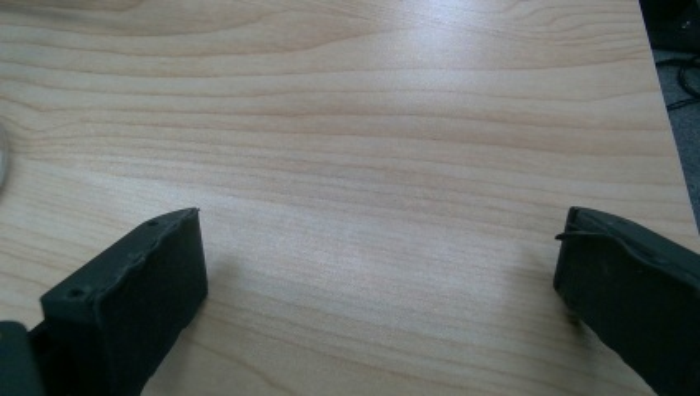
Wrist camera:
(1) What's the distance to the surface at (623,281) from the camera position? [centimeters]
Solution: 6.5 centimeters or so.
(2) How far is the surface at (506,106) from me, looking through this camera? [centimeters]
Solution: The surface at (506,106) sits about 12.4 centimeters away.
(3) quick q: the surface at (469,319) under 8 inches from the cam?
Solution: yes
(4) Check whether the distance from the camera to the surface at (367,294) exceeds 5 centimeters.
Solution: yes
